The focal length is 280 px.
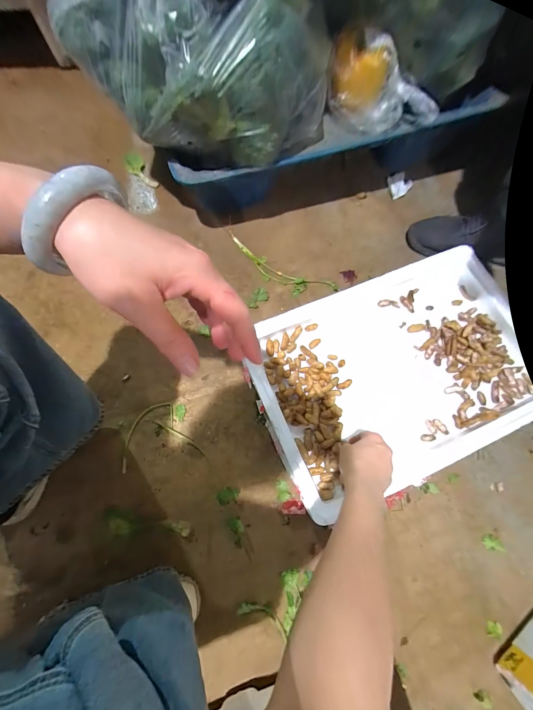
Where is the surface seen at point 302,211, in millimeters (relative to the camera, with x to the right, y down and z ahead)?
(88, -351, 676)

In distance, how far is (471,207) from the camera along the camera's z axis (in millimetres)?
622

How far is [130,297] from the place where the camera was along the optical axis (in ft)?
0.520

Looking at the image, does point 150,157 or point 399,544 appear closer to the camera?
point 399,544

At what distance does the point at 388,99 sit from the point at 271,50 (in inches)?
10.69

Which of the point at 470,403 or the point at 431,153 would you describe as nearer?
the point at 470,403

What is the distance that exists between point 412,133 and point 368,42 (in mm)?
178

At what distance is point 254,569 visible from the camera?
453mm

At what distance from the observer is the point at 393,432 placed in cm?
50.5

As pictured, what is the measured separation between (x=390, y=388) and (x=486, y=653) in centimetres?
42.9

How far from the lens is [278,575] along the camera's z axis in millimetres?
448

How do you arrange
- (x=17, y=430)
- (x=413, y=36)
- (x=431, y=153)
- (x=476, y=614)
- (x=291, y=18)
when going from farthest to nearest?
(x=431, y=153) > (x=413, y=36) > (x=476, y=614) > (x=291, y=18) > (x=17, y=430)

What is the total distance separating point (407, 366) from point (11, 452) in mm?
608

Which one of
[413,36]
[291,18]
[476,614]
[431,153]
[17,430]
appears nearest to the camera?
[17,430]

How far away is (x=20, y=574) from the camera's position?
1.440 ft

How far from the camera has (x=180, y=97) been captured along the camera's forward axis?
404 millimetres

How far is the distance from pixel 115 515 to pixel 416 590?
1.695 ft

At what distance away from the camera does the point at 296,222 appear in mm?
661

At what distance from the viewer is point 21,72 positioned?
0.740 m

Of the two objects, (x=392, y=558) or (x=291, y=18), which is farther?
(x=392, y=558)

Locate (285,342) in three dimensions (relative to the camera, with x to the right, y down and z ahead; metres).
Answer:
(0.038, -0.024, 0.550)

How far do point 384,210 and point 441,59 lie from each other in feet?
0.853

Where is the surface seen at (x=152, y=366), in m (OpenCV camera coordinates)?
(-0.226, 0.024, 0.547)
